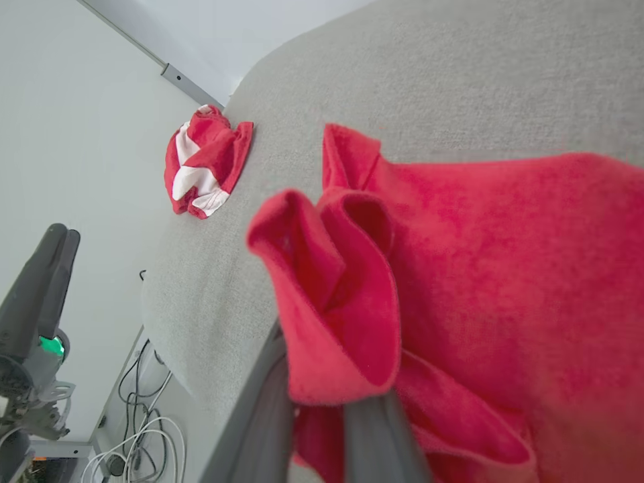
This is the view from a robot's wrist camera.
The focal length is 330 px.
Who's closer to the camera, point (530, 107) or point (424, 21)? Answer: point (530, 107)
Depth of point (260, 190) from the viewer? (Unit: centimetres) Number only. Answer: 32.1
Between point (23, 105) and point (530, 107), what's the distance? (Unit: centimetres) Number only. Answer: 100.0
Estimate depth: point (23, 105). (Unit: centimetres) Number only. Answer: 72.9
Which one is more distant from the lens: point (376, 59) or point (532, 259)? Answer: point (376, 59)
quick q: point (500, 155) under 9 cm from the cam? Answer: No
